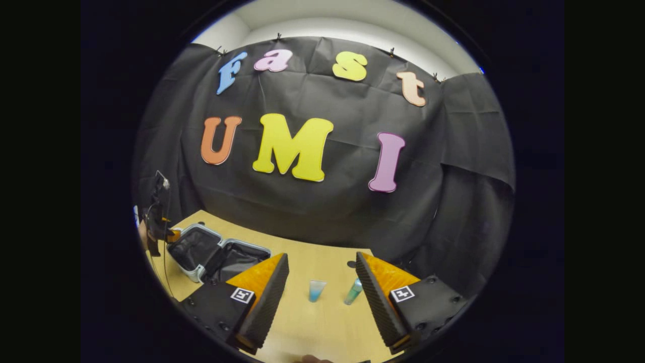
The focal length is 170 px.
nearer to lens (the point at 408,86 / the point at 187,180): the point at 408,86
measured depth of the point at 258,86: 68.0 cm
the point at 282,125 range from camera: 73.8 cm
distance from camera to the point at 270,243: 82.1 cm
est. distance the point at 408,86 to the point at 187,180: 158.6 cm
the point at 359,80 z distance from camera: 66.8 cm
